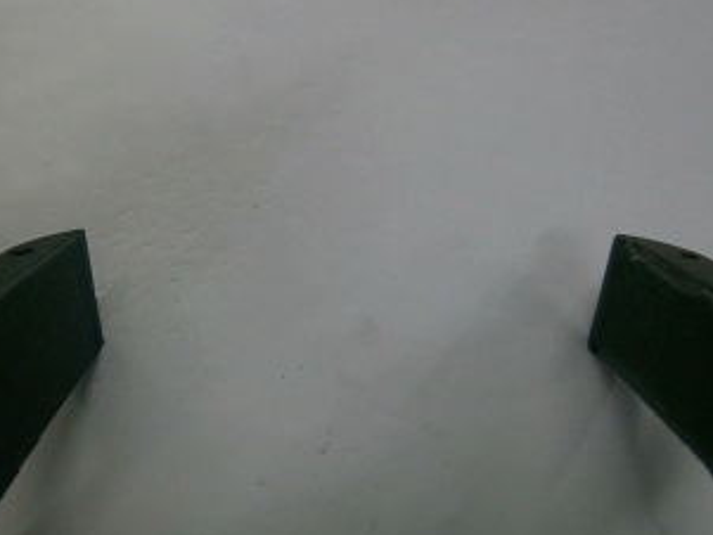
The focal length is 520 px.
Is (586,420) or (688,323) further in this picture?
(586,420)

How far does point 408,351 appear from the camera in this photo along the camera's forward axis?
9.9cm

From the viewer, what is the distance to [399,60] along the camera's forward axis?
12.9cm

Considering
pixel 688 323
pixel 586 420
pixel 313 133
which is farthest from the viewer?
pixel 313 133

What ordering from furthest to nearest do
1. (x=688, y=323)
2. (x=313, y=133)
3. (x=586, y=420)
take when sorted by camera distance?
(x=313, y=133) > (x=586, y=420) > (x=688, y=323)

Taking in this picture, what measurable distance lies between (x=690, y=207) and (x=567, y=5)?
0.211 ft

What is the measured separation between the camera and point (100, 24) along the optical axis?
12.4cm

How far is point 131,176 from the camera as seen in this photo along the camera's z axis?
4.26 inches

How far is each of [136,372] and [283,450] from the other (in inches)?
1.21

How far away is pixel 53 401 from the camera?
71mm

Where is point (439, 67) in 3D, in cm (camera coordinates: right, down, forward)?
(2.0, -5.0, 12.9)

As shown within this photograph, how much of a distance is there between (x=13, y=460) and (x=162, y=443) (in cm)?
2.7

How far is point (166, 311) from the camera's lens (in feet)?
0.32

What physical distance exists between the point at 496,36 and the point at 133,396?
0.398 feet

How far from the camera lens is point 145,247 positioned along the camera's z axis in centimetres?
10.2

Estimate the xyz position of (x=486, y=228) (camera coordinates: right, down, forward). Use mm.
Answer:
(27, -8, 111)

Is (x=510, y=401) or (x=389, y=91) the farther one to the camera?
(x=389, y=91)

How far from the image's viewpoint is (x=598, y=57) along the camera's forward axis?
0.446 ft

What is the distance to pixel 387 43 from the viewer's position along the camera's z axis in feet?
0.43

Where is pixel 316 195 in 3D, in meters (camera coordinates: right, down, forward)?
(-0.009, -0.016, 0.110)

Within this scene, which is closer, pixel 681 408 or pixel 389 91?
pixel 681 408

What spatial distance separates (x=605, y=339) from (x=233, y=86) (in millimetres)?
95

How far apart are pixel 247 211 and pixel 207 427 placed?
0.04 metres
